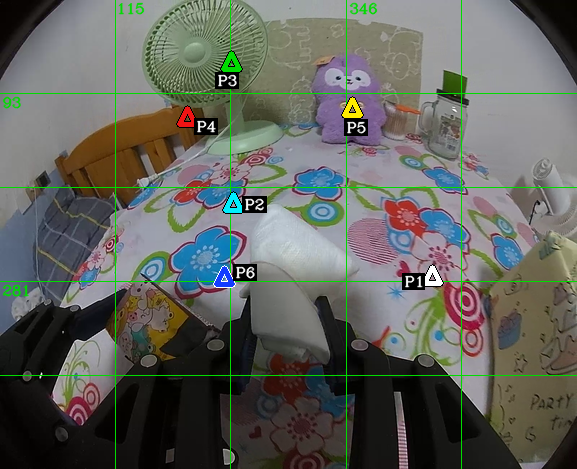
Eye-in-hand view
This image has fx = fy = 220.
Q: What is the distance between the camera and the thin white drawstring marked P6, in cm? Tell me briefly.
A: It's roughly 20.1cm from the lens.
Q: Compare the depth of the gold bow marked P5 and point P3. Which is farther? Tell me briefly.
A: That would be the gold bow marked P5.
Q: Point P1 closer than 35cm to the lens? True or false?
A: true
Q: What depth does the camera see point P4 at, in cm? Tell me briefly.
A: Depth: 46.9cm.
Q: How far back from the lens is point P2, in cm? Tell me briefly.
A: 28.3cm.
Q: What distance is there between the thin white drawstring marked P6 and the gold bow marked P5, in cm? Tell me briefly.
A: ~36.6cm
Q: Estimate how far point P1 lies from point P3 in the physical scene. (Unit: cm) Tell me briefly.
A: Roughly 38.8cm in a straight line.
